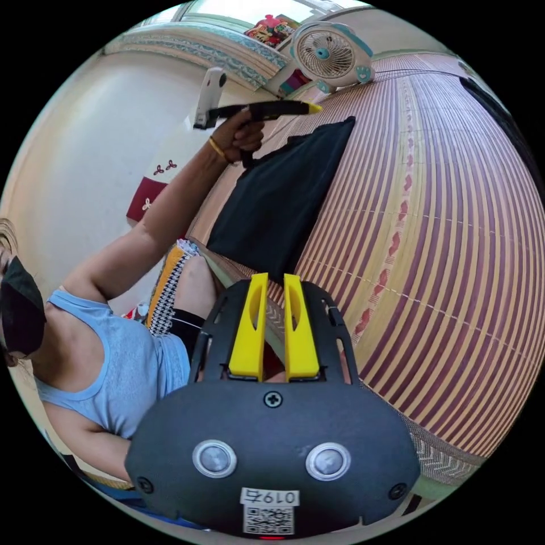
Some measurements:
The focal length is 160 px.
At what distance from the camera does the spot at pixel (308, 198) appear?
14.2 inches.
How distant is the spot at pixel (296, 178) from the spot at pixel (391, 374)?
20.4 inches.
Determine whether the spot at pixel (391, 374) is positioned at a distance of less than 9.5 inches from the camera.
Yes.
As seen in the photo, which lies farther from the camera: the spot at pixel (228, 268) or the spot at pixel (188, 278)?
The spot at pixel (188, 278).
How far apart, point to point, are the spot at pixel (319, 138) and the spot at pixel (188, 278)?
44.1 inches.
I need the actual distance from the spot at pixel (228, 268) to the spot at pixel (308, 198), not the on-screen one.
19.5 inches.
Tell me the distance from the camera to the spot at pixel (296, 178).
17.2 inches.
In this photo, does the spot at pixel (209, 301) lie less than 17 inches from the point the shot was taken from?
No.
